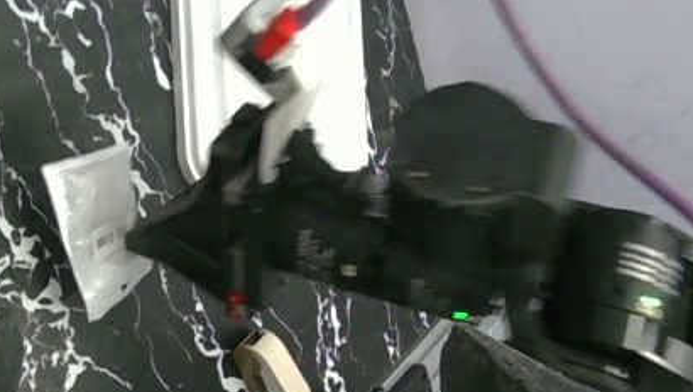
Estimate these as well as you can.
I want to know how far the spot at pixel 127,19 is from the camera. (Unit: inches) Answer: Approximately 18.9 inches.
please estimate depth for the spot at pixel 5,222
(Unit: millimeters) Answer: I'd say 397 millimeters.
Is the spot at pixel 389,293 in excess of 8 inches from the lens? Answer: Yes
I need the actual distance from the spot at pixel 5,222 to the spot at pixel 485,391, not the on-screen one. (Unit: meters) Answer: Somewhere around 0.353 meters.
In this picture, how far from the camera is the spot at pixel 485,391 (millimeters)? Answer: That's 120 millimeters.
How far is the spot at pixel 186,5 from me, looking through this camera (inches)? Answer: Somewhere near 20.1 inches.
